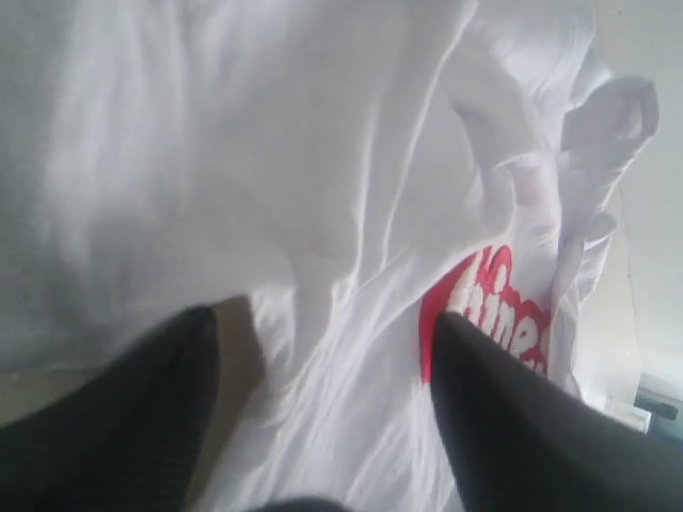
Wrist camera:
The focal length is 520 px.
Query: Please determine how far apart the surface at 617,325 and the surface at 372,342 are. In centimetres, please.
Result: about 74.3 cm
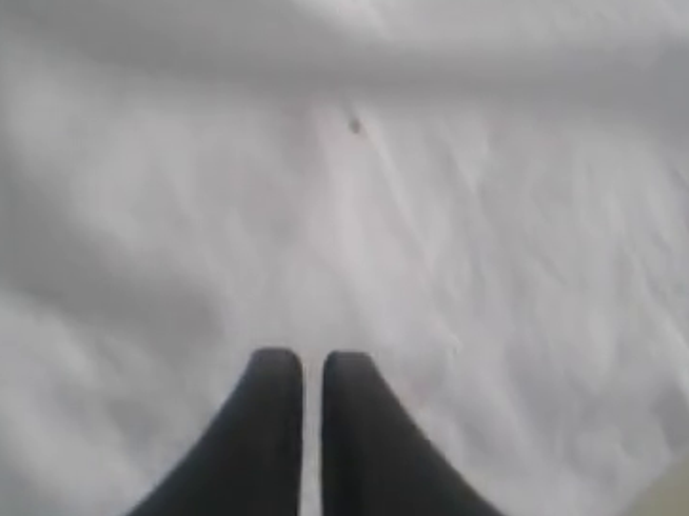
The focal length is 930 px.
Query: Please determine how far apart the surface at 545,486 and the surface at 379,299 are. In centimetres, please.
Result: about 6.7 cm
